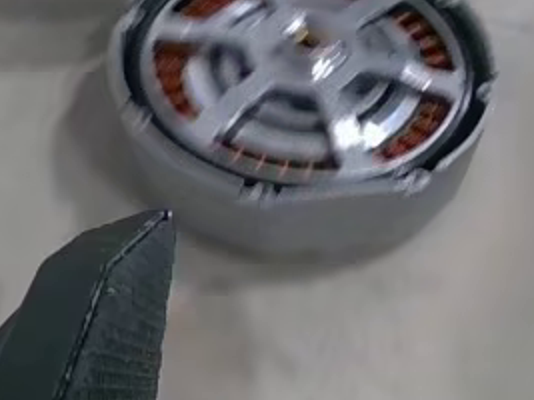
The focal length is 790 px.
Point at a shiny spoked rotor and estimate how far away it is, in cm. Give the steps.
Pixel: (303, 83)
Edges: (121, 98), (487, 98)
Size in pixels = 487 - 121 = 366 px
True size: about 8.4 cm
Depth = focal length * true size / size in pixels = 790 * 8.4 / 366 = 18.1 cm
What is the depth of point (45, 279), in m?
0.079
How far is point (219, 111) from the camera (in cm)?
17.5
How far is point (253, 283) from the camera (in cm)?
18.0
